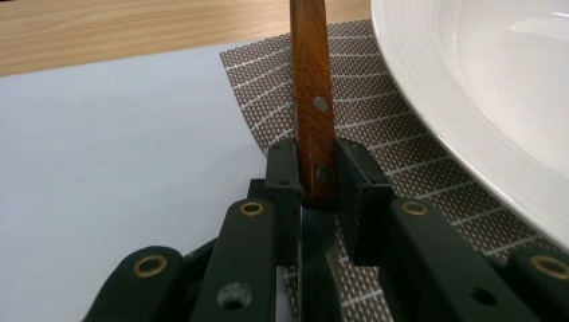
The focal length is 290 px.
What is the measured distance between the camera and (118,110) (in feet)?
0.424

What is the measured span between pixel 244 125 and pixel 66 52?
131 millimetres

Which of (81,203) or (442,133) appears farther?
(81,203)

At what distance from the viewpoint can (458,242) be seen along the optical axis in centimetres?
6.0

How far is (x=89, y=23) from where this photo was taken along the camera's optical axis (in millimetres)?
187

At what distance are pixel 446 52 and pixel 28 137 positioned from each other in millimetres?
179

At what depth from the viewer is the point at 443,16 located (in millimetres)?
129

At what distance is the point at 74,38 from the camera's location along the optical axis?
17.9 centimetres

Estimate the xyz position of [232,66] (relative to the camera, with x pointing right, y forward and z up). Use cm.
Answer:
(-2.6, 14.4, 4.7)

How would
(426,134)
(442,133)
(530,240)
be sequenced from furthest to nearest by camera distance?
(426,134) > (530,240) > (442,133)

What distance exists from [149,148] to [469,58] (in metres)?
0.149

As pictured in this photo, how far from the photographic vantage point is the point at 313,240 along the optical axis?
86 mm

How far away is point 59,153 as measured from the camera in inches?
4.63

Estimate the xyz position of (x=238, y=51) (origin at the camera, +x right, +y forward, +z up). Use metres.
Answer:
(-0.024, 0.149, 0.056)

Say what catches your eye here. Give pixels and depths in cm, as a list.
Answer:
- striped placemat (403, 146): 12.3 cm
- white plate (483, 81): 13.2 cm
- brown wooden handle (312, 101): 10.3 cm

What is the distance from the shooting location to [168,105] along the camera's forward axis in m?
0.131

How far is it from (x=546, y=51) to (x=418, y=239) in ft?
0.495

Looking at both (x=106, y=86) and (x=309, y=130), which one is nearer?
(x=309, y=130)
